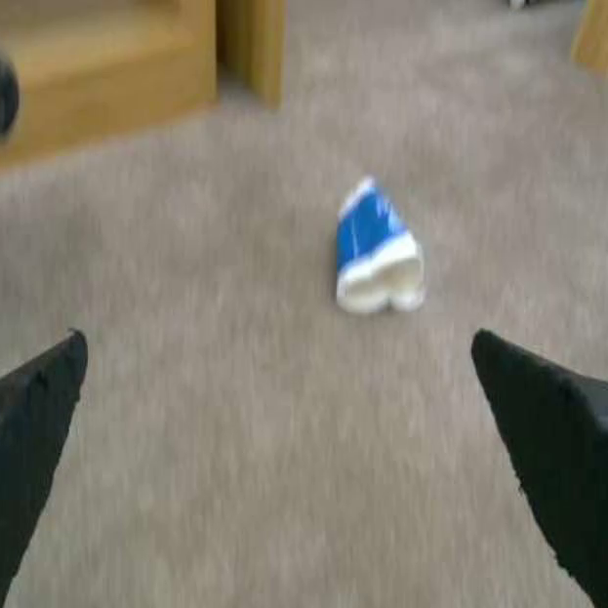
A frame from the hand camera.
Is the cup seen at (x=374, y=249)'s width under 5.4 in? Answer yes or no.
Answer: Yes
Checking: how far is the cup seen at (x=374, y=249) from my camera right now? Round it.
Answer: Around 21 in
